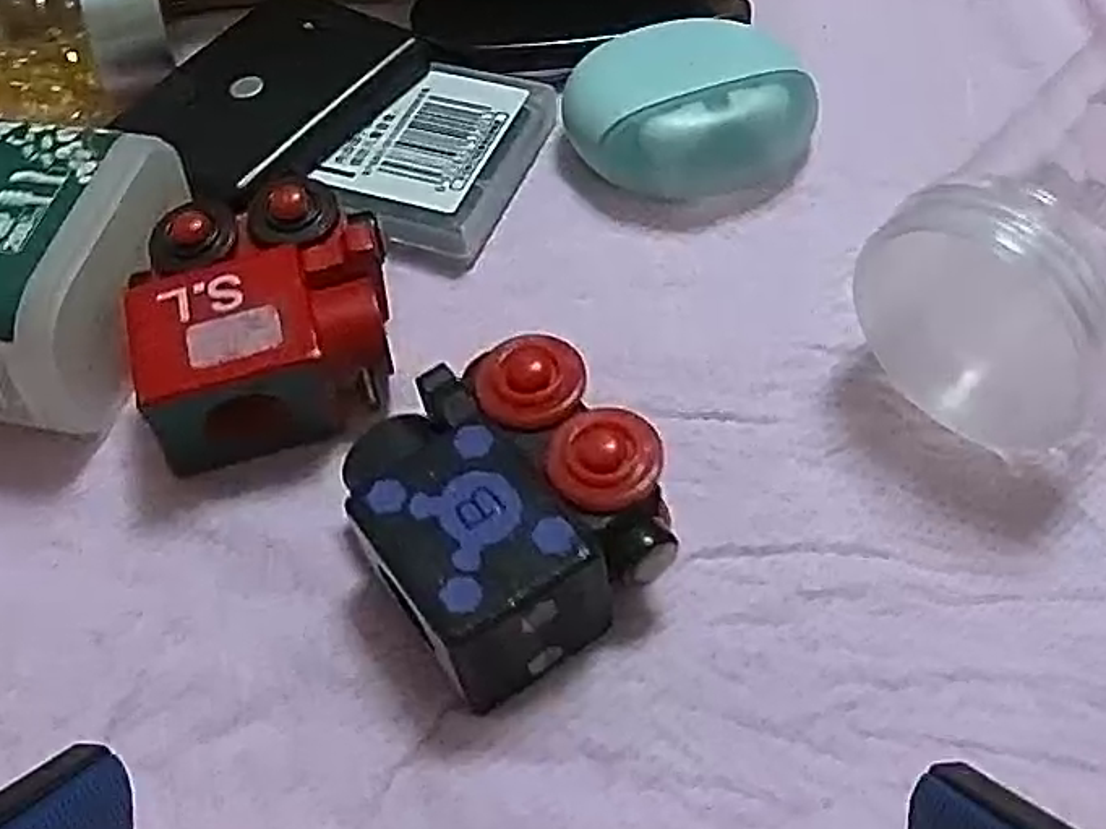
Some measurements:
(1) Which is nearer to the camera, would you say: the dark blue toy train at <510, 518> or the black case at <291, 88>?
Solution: The dark blue toy train
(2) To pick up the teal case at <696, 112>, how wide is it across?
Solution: 5.8 cm
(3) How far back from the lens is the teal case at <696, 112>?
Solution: 25.2 cm
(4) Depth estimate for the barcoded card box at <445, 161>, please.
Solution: 25.9 cm
